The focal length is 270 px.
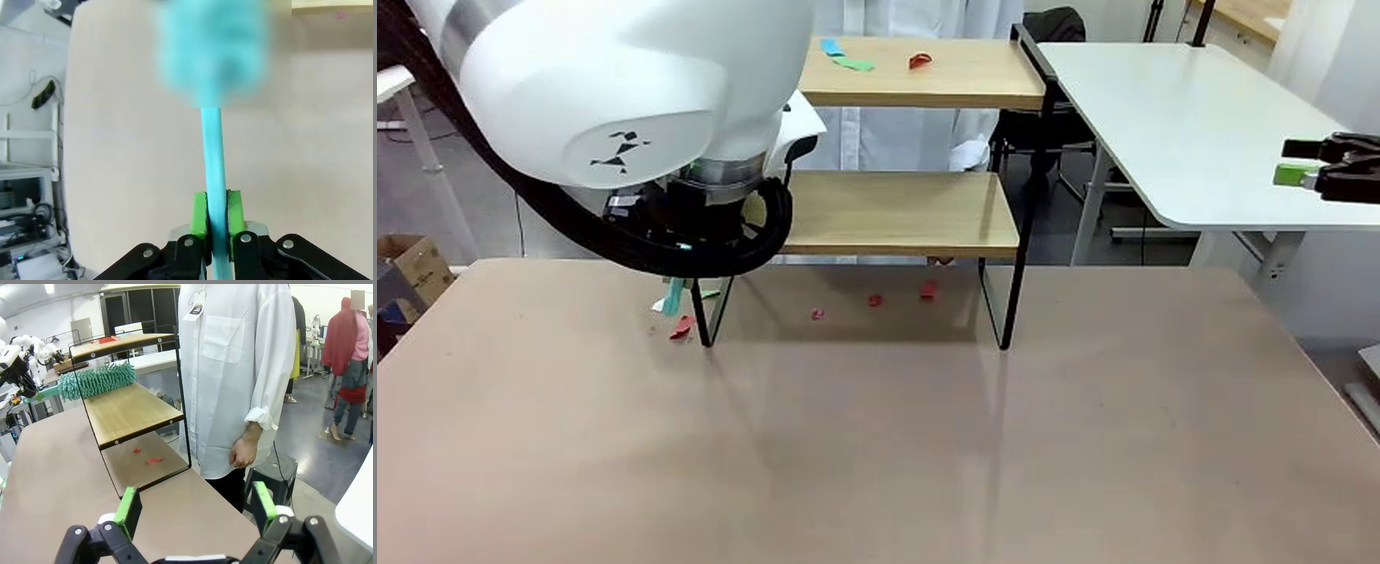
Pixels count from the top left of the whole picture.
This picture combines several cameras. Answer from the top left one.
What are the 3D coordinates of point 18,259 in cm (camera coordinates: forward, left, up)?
(154.3, 123.6, -87.6)

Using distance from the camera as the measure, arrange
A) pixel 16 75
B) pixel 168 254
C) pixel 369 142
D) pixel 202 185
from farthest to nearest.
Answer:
pixel 16 75 → pixel 202 185 → pixel 369 142 → pixel 168 254

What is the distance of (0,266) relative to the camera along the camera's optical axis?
1.291m

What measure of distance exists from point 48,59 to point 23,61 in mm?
530

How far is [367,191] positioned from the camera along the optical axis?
28.9 centimetres

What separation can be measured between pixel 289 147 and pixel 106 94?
34.2 centimetres

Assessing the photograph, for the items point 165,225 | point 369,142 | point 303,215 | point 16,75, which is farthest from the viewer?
point 16,75

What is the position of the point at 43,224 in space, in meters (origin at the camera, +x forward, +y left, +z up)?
(1.700, 1.052, -0.624)

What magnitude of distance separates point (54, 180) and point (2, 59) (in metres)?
1.902

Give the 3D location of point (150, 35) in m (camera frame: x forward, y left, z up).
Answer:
(0.441, 0.064, 0.182)

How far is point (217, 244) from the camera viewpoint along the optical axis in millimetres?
127

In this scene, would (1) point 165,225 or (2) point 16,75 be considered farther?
(2) point 16,75

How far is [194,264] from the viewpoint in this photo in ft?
0.298

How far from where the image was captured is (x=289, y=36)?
33.5 centimetres

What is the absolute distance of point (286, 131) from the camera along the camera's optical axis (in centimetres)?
34.0

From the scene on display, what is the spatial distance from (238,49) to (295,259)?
0.327 ft

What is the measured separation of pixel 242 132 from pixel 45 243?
1890 millimetres

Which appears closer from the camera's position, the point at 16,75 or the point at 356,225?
the point at 356,225

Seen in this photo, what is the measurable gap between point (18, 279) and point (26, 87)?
1694mm

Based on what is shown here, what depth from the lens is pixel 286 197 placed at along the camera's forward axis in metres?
0.340

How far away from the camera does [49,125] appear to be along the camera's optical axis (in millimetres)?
1978

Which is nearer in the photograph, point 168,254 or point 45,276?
point 168,254

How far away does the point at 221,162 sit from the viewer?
0.431ft
